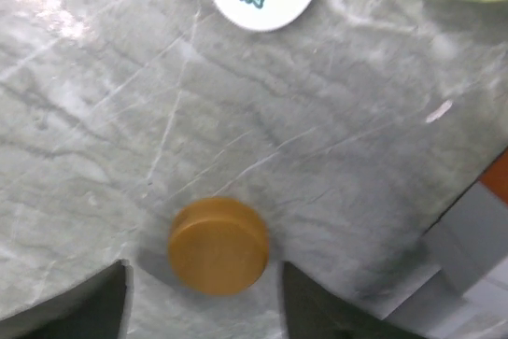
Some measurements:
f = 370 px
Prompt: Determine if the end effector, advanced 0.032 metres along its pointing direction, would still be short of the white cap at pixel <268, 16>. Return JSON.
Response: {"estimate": false}

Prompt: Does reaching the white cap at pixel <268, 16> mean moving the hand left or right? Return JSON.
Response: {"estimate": "right"}

